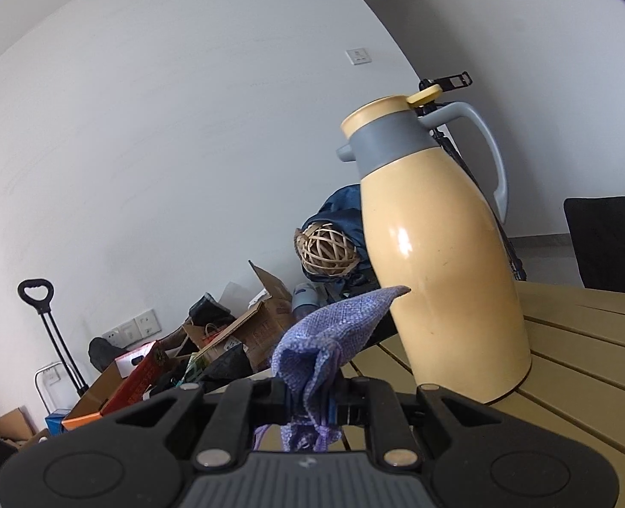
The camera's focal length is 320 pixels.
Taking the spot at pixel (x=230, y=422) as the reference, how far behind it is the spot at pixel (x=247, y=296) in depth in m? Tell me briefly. Looks like 0.906 m.
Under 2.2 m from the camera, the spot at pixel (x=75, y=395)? yep
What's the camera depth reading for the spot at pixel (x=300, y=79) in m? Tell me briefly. Around 1.149 m.
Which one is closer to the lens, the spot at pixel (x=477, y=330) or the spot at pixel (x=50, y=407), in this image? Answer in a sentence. The spot at pixel (x=477, y=330) is in front.
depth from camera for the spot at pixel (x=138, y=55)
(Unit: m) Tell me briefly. 1.039 m or so.
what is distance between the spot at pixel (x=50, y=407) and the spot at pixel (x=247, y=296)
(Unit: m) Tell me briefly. Around 1.124 m, point to point.
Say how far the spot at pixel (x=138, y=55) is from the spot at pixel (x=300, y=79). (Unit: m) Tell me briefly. Roughly 0.734 m in a straight line.
